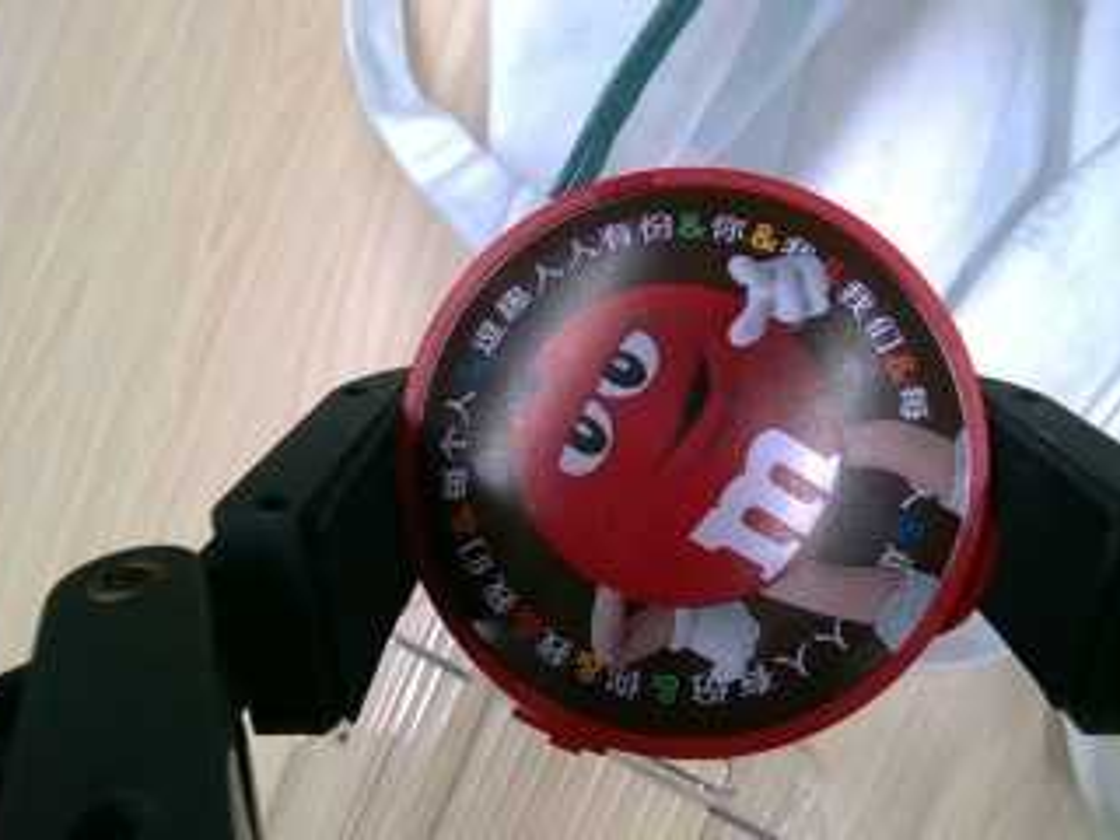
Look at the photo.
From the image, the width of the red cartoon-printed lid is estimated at 60 mm.
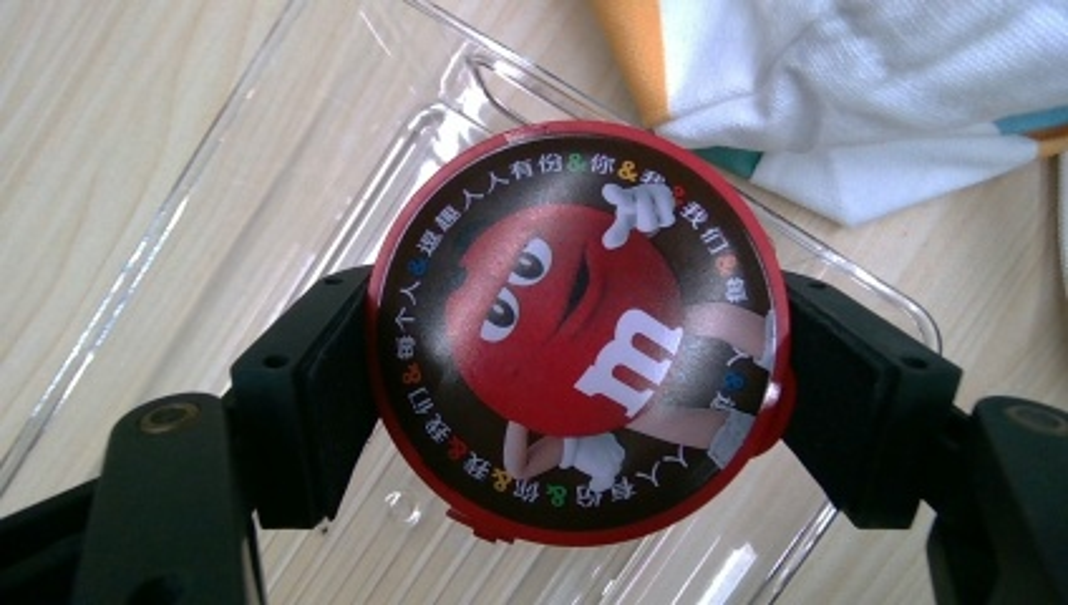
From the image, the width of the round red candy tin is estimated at 60 mm.
